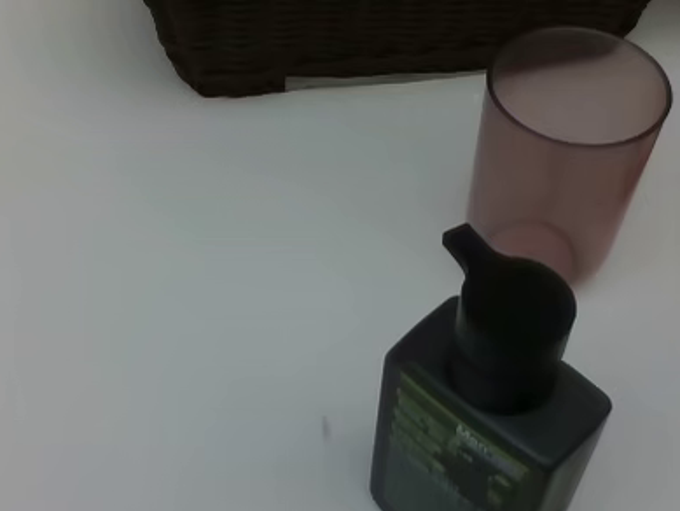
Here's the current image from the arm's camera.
Depth reading at the surface at x=612, y=76? (in meters) Format: JSON
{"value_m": 0.439}

Seen from the camera, which is farther off, the surface at x=609, y=454 or the surface at x=385, y=41? Format: JSON
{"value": "surface at x=385, y=41"}

Distance of the surface at x=140, y=499 from the lens? (in meters) Format: JSON
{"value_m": 0.418}

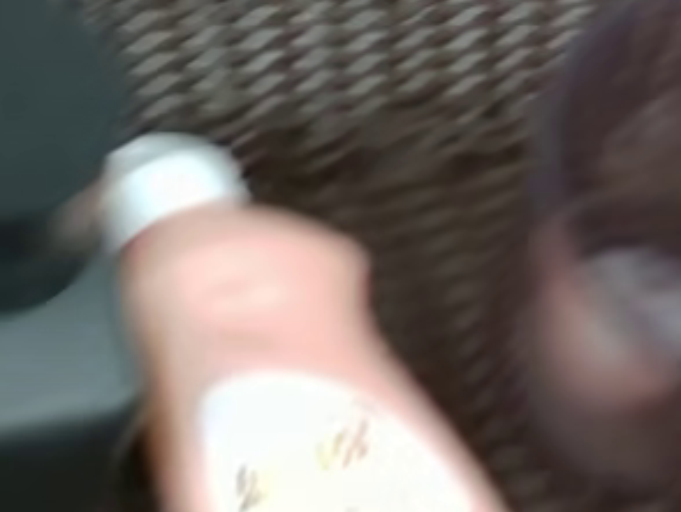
Depth reading at the surface at x=207, y=17? (in meters) Format: JSON
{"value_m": 0.319}

Distance of the surface at x=246, y=28 from the lens? (in meters) Format: JSON
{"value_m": 0.325}

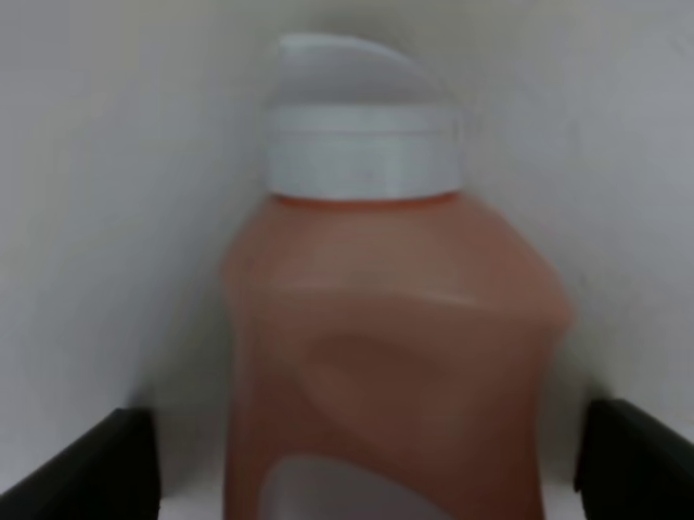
Depth reading at the surface at x=658, y=132? (in meters) Format: JSON
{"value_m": 0.107}

Distance of the surface at x=196, y=323 from the lens? (in meters) Format: JSON
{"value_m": 0.110}

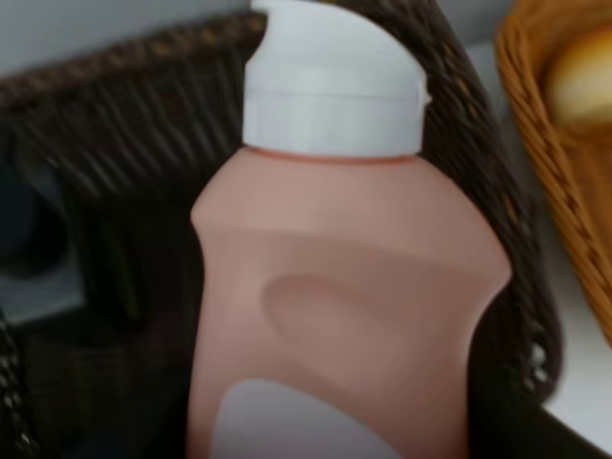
Depth reading at the surface at x=39, y=51? (in meters) Format: JSON
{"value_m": 0.397}

Distance of the surface at x=65, y=171 from the lens? (in meters) Format: JSON
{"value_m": 0.338}

